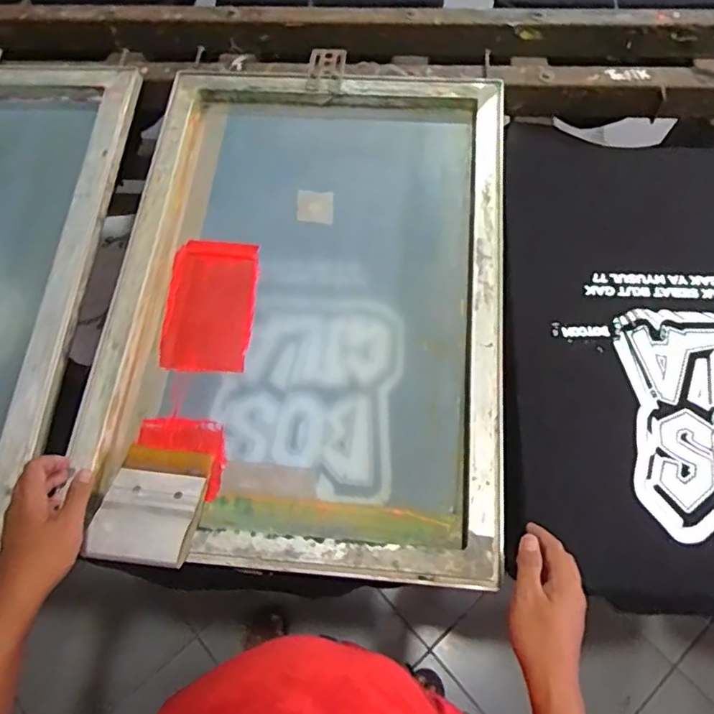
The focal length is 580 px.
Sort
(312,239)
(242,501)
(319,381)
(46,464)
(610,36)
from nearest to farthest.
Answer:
(46,464) → (242,501) → (319,381) → (312,239) → (610,36)

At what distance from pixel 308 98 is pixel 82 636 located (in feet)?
3.952

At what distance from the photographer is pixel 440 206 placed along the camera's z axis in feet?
2.429

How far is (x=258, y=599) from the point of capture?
142.6 cm

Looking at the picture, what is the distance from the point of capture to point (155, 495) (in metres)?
0.590

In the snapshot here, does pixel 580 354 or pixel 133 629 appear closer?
pixel 580 354

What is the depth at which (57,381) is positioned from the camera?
26.07 inches

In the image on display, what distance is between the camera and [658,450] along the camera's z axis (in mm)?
634

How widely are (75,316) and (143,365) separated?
0.107 metres

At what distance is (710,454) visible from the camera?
0.629 metres

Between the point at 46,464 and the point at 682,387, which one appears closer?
the point at 46,464

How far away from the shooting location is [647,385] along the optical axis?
66.5 centimetres

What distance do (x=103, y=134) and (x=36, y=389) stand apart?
369 mm

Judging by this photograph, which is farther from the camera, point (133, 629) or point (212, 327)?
point (133, 629)

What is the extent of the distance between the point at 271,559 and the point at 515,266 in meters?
0.451

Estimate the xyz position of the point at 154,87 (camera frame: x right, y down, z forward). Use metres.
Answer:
(-0.304, -0.404, 0.865)

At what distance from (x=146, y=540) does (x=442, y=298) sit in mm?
417

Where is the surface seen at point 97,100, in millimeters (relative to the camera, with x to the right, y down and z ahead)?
(-372, -368, 824)

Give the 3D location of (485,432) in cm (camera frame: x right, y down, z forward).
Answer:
(13.6, 8.0, 61.1)

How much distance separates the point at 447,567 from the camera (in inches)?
22.17

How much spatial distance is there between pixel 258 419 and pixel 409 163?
39.7cm

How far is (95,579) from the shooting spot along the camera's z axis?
50.68 inches

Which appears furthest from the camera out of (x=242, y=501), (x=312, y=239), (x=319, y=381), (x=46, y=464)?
(x=312, y=239)
